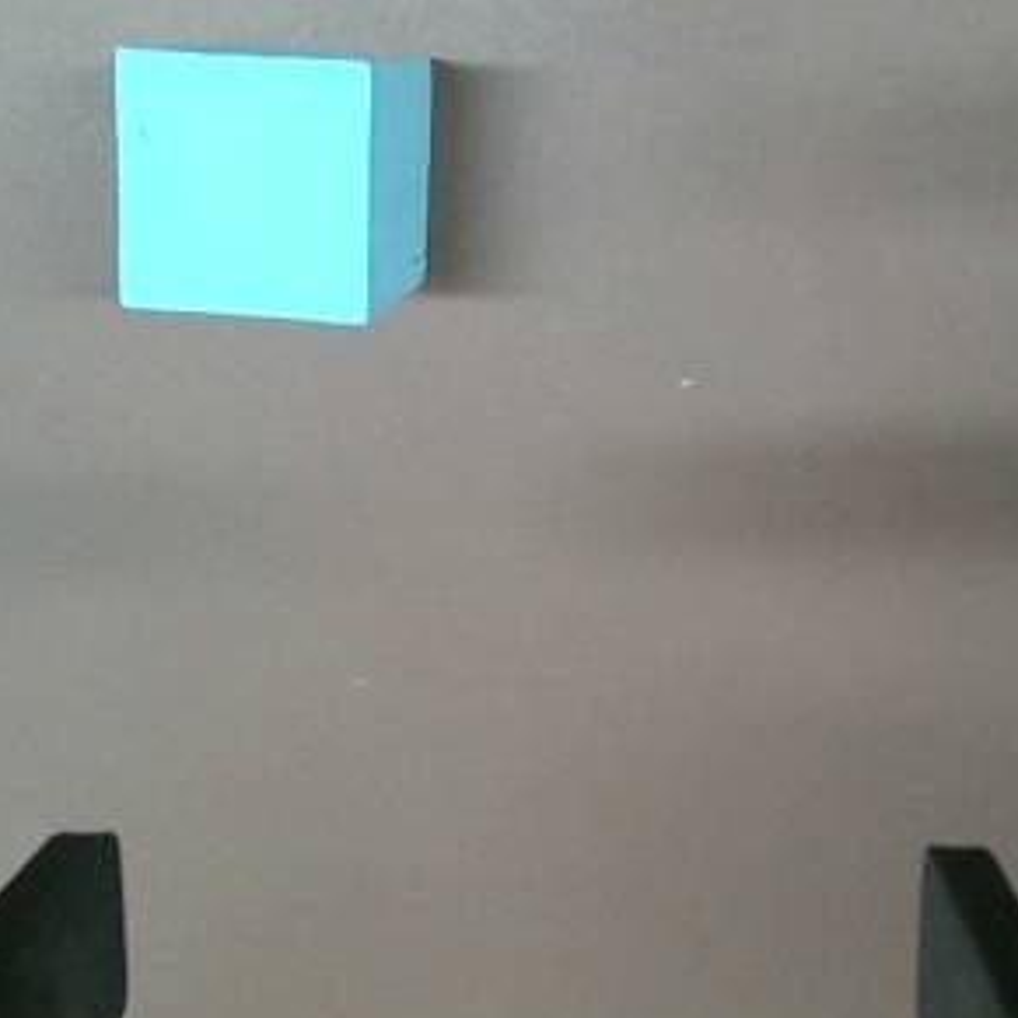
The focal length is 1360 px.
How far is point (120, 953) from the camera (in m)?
0.152
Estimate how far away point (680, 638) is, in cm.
38.4
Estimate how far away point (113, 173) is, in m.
0.368
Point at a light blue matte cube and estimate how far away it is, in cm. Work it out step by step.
Location: (267, 169)
Edge pixels: (267, 318), (275, 59)
Size in pixels = √((275 - 267)² + (318 - 59)²) = 259 px
True size ≈ 5.7 cm
Depth = focal length × true size / size in pixels = 1360 × 5.7 / 259 = 29.9 cm
